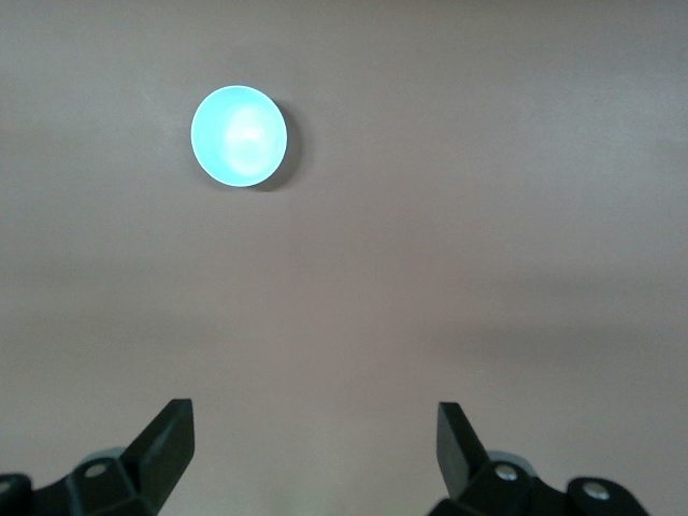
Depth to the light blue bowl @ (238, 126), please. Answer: Somewhere near 54.4 centimeters.
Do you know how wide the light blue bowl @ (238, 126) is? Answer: Roughly 11.9 centimeters.
